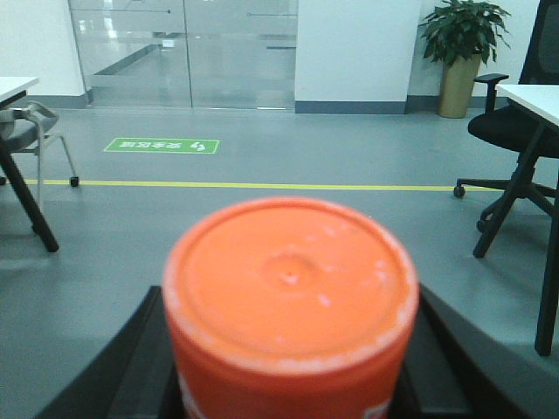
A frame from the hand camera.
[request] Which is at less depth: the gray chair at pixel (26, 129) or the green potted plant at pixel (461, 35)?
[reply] The gray chair
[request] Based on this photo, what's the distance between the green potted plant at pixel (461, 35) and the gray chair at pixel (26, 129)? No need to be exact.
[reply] 311 cm
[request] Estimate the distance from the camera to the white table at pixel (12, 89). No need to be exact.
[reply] 147 cm
